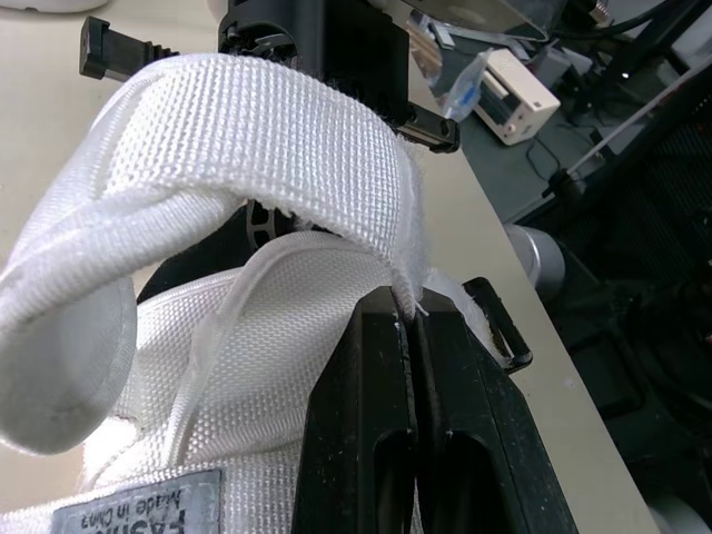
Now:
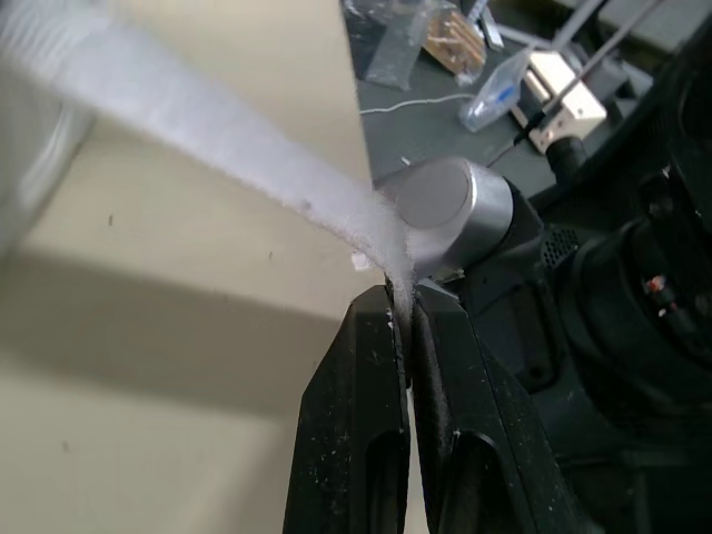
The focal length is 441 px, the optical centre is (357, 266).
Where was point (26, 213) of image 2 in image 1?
hidden
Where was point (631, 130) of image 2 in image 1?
[626, 167]
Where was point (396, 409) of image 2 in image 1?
on the gripper
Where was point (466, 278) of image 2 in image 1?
hidden
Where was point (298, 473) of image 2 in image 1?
on the gripper
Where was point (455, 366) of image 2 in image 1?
on the gripper
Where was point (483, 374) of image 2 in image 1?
on the gripper
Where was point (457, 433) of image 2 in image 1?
on the gripper
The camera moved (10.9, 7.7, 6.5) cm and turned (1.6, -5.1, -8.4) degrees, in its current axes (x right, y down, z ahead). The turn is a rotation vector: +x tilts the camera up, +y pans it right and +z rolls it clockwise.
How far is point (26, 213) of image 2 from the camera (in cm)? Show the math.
In image 1: hidden, so can't triangulate
Depth by eye: about 9.8 cm
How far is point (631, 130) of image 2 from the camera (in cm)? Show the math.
In image 1: (626, 167)
Lens distortion: small
Corrected for the turn = (626, 167) rotated by (-1.6, 5.1, 8.4) degrees = (693, 220)
Disparity in y = 220 - 130 = 90 px
Pixels from centre = 220 - 266 = -46 px
Depth = (focal length * move down - pixels from centre * move ahead) / disparity = (441 * 7.7 - (-46) * 6.5) / 90 = (3395.7 - (-299)) / 90 = 3694.7 / 90 = 41.1 cm
